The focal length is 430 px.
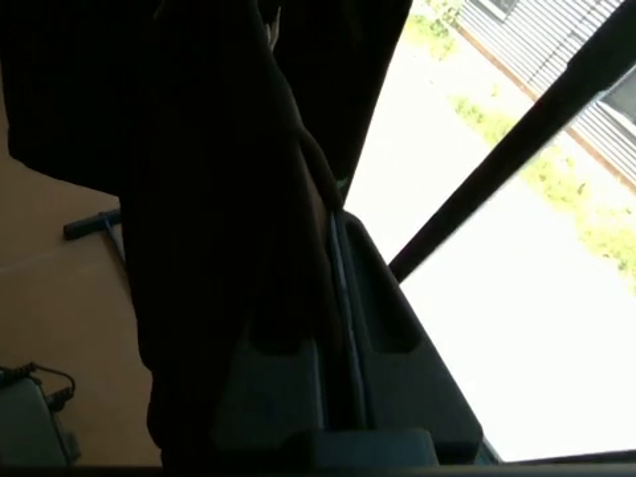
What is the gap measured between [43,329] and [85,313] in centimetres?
11.2

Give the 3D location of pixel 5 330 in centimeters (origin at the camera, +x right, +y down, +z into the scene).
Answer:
(-83.7, 24.8, 106.9)

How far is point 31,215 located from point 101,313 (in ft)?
1.318

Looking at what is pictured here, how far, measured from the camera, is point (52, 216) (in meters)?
1.256

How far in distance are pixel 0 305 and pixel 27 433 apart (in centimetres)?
49.6

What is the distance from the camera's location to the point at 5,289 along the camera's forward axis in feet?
3.671

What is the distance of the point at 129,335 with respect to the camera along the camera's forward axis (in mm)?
1149

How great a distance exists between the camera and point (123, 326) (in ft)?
3.791

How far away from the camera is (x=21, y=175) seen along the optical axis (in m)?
1.297

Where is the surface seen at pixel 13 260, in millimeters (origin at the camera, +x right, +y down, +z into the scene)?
(-884, 65, 1163)

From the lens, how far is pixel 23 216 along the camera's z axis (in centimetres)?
123.2

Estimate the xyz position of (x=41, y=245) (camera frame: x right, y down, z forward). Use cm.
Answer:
(-82.5, 2.4, 120.4)

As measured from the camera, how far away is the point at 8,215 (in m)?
1.222

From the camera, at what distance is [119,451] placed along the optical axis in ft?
3.312

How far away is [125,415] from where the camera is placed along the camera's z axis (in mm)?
1050
